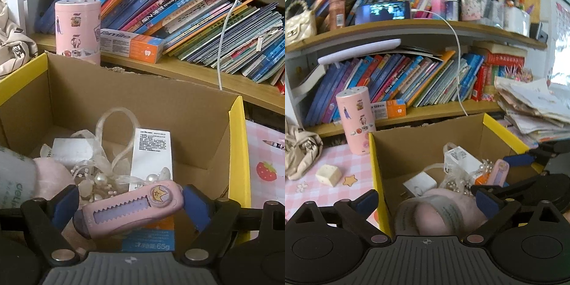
distance camera to the pearl ribbon bow at (104,175):
7.9 in
measured depth of the orange-blue box at (149,236):
6.5 in
depth excess of point (262,48) over the pink utility knife at (131,211):
10.3 in
depth reading for point (112,172):
8.1 in
point (114,104) depth value:
10.4 in
additional distance point (202,57) beyond point (39,88):
7.2 in
farther item, point (119,125) vs point (124,18):
point (124,18)
point-to-point distance point (262,48)–the pink utility knife at (131,211):
16.9 in
